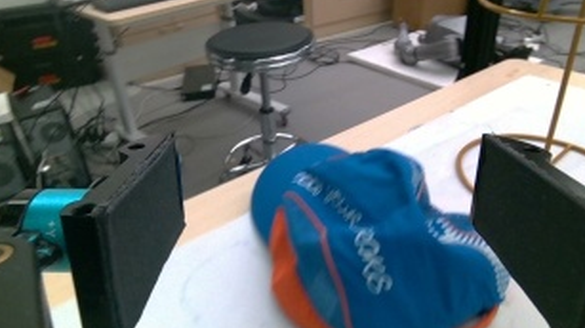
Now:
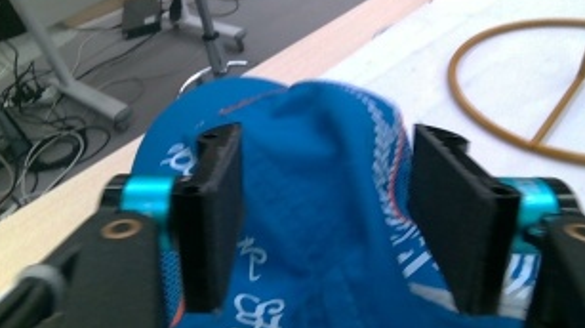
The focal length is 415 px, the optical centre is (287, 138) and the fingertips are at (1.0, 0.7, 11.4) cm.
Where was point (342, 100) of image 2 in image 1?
[400, 157]
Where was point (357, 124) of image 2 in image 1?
[404, 170]
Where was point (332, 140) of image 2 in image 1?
[394, 173]
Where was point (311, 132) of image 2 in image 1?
[382, 170]
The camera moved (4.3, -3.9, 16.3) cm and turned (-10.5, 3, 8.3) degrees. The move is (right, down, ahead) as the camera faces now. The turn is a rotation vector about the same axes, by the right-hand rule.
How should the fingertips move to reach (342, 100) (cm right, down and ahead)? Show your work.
Match in image 1: (400, 157)
Lens distortion: small
With the camera's turn undone = (400, 157) rotated by (10.5, -3, -8.3) degrees = (374, 66)
Parallax in y = 66 - 100 = -34 px
Pixels from centre = 66 - 138 = -72 px
Depth = (focal length * move down - pixels from centre * move ahead) / parallax = (415 * (-3.9) - (-72) * 16.3) / (-34) = (-1618.5 - (-1173.6)) / (-34) = -444.9 / (-34) = 13.1 cm
Right of the camera = (x - centre x) * depth / focal length = (342 - 287) * 13.1 / 415 = 1.7 cm
Down from the camera = (y - centre y) * depth / focal length = (100 - 138) * 13.1 / 415 = -1.2 cm
Offset = (right, down, depth) - fingertips = (1.7, -1.2, 13.1) - (1.0, 0.7, 11.4) = (0.7, -1.9, 1.7) cm
Would closing now pinch that exact spot? no
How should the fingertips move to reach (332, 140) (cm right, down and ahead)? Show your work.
Match in image 1: (394, 173)
Lens distortion: small
With the camera's turn undone = (394, 173) rotated by (10.5, -3, -8.3) degrees = (370, 83)
Parallax in y = 83 - 140 = -57 px
Pixels from centre = 83 - 138 = -55 px
Depth = (focal length * move down - pixels from centre * move ahead) / parallax = (415 * (-3.9) - (-55) * 16.3) / (-57) = (-1618.5 - (-896.5)) / (-57) = -722 / (-57) = 12.7 cm
Right of the camera = (x - centre x) * depth / focal length = (332 - 287) * 12.7 / 415 = 1.4 cm
Down from the camera = (y - centre y) * depth / focal length = (140 - 138) * 12.7 / 415 = 0.1 cm
Offset = (right, down, depth) - fingertips = (1.4, 0.1, 12.7) - (1.0, 0.7, 11.4) = (0.4, -0.6, 1.3) cm
Would closing now pinch that exact spot? maybe
